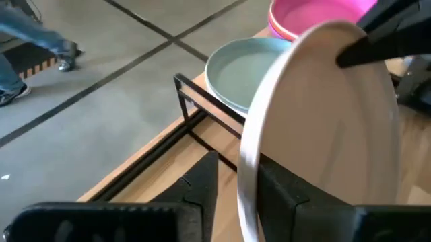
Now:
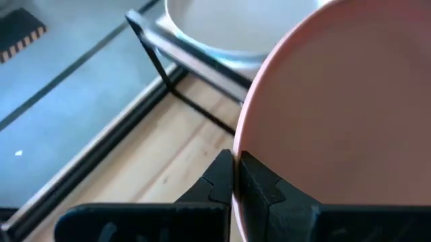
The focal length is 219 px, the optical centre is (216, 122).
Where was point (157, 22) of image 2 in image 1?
[193, 81]
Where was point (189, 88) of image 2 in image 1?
[204, 131]
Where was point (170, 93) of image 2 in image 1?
[187, 135]
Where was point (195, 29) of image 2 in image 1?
[222, 89]
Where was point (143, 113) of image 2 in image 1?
[164, 150]
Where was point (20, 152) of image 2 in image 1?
[7, 176]
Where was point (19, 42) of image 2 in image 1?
[30, 70]
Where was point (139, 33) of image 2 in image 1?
[178, 88]
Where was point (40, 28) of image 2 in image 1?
[52, 59]
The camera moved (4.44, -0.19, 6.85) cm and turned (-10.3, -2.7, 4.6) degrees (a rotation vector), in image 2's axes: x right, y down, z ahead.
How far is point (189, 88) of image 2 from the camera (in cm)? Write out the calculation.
Same point in image 1: (204, 131)
Lens distortion: small
With the camera's turn undone = (204, 131) rotated by (10.3, 2.7, -4.6) degrees = (213, 92)
Shift in x = 213 - 189 = 24 px
Pixels from centre = 213 - 216 = -3 px
Depth = (focal length * move right - pixels from centre * move ahead) / shift = (219 * 4.44 - (-3) * 6.85) / 24 = (972.36 - (-20.55)) / 24 = 992.91 / 24 = 41.4 cm
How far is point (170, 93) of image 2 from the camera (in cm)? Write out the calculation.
Same point in image 1: (187, 135)
Lens distortion: small
With the camera's turn undone = (187, 135) rotated by (10.3, 2.7, -4.6) degrees = (197, 97)
Shift in x = 197 - 170 = 27 px
Pixels from centre = 197 - 216 = -19 px
Depth = (focal length * move right - pixels from centre * move ahead) / shift = (219 * 4.44 - (-19) * 6.85) / 27 = (972.36 - (-130.15)) / 27 = 1102.51 / 27 = 40.8 cm
